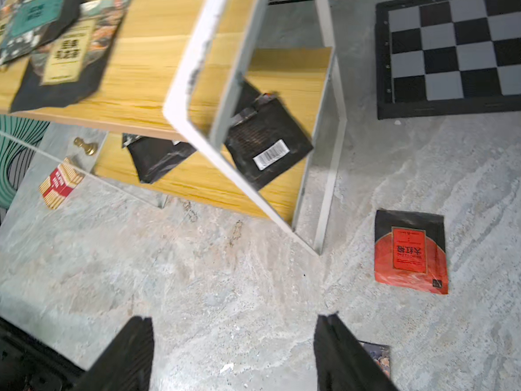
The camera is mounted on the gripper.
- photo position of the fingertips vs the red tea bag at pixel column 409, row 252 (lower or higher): lower
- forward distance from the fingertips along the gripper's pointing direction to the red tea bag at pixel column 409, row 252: 22.7 centimeters
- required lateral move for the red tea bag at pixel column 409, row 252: right
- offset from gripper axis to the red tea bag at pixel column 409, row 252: right: 22.5 centimeters, down: 17.6 centimeters
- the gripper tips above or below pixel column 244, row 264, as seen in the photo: below
